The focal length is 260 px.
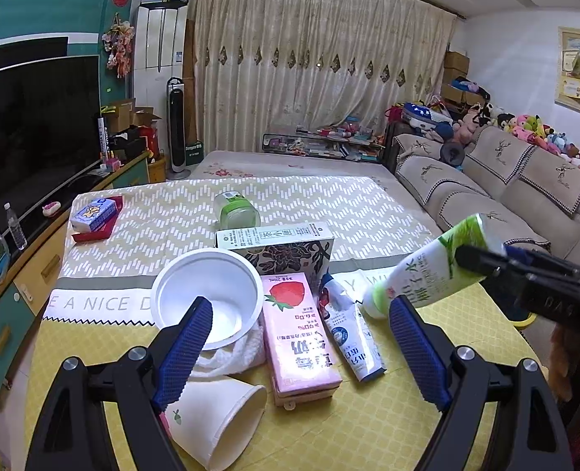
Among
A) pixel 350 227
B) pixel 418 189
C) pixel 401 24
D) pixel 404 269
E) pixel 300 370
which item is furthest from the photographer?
pixel 401 24

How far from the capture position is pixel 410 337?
87 millimetres

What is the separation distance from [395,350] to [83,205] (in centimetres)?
53.5

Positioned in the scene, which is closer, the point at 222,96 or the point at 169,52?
the point at 169,52

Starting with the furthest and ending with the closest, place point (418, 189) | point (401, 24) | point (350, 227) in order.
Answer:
point (401, 24) > point (418, 189) > point (350, 227)

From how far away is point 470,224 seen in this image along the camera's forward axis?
0.16 metres

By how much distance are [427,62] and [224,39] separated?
2268 mm

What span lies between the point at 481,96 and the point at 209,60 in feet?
9.38

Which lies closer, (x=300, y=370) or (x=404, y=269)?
(x=300, y=370)

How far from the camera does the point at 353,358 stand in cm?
20.2

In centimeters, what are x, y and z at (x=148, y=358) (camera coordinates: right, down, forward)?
(-4.7, 4.0, 6.9)

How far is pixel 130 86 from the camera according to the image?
1.79 metres

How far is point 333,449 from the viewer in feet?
0.47

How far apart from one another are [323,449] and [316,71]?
2.97 metres

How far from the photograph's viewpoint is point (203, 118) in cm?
256.3

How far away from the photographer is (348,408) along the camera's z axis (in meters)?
0.18

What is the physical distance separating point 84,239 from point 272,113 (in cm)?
272.0

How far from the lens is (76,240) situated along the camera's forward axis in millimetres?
302

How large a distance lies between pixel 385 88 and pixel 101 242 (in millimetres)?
3009

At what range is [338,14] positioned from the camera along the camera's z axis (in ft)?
6.33

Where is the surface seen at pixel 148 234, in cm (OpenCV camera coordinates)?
(-21.2, -0.2, 34.4)

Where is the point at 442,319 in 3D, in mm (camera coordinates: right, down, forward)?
(182, 101, 259)
